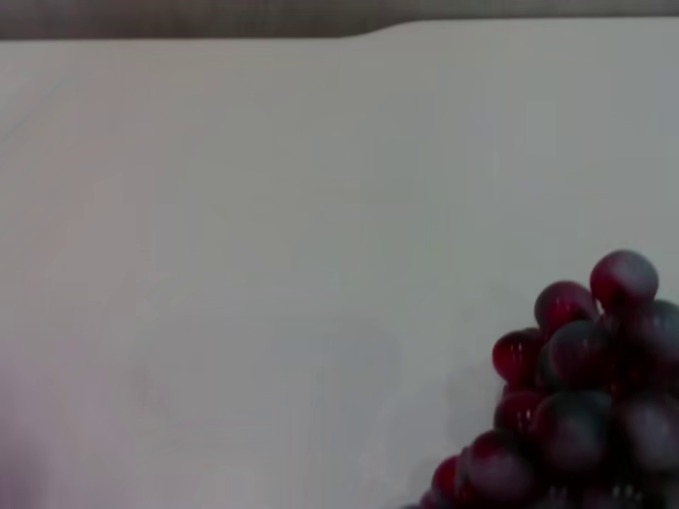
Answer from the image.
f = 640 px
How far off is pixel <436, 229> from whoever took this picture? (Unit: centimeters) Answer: 30.5
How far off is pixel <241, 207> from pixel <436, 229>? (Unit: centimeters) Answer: 10.1
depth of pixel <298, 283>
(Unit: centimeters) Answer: 28.8
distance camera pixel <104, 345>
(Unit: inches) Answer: 10.7
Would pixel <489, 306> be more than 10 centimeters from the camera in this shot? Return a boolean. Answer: true
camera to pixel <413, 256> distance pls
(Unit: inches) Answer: 11.6
